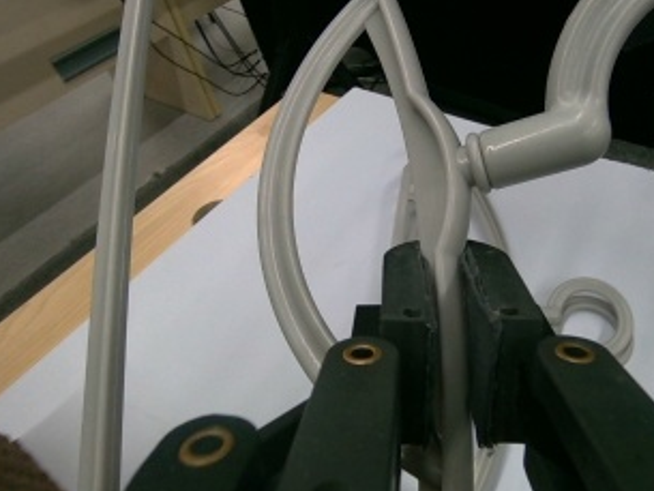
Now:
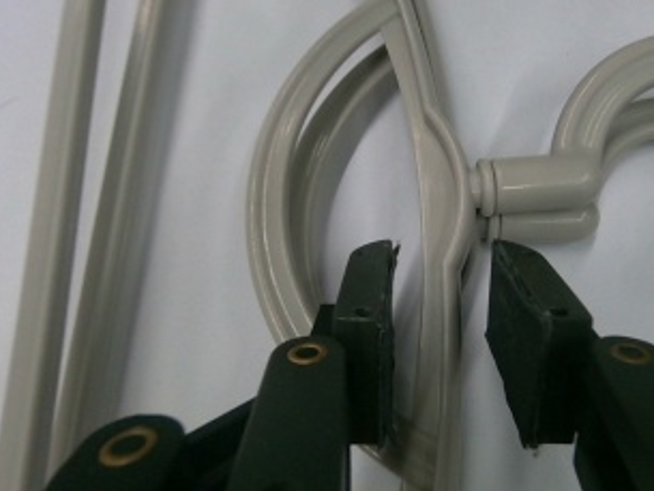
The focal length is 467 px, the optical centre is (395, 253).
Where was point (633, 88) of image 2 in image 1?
[574, 291]
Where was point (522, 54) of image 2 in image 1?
[541, 274]
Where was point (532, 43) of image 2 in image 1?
[545, 271]
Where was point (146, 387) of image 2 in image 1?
hidden
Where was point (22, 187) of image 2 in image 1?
[354, 291]
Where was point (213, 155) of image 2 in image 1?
hidden
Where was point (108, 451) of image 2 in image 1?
on the gripper
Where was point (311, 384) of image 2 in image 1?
on the gripper
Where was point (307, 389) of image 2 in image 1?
on the gripper
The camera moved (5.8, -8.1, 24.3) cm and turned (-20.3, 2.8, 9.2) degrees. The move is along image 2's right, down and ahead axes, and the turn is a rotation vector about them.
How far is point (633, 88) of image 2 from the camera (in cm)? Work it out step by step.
In image 1: (574, 291)
Lens distortion: small
Without the rotation = (574, 291) rotated by (20.3, -2.8, -9.2) degrees = (546, 95)
Shift in x = 546 - 633 = -87 px
Pixels from centre = 546 - 395 = 151 px
Depth = (focal length × move right - pixels from centre × move ahead) / shift = (467 × 5.8 - 151 × 24.3) / (-87) = (2708.6 - 3669.3) / (-87) = -960.7 / (-87) = 11.0 cm
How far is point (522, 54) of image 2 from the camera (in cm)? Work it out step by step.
In image 1: (541, 274)
Lens distortion: small
Without the rotation = (541, 274) rotated by (20.3, -2.8, -9.2) degrees = (512, 82)
Shift in y = 82 - 54 = 28 px
Pixels from centre = 82 - 253 = -171 px
Depth = (focal length × move down - pixels from centre × move ahead) / shift = (467 × (-8.1) - (-171) × 24.3) / 28 = (-3782.7 - (-4155.3)) / 28 = 372.6 / 28 = 13.3 cm
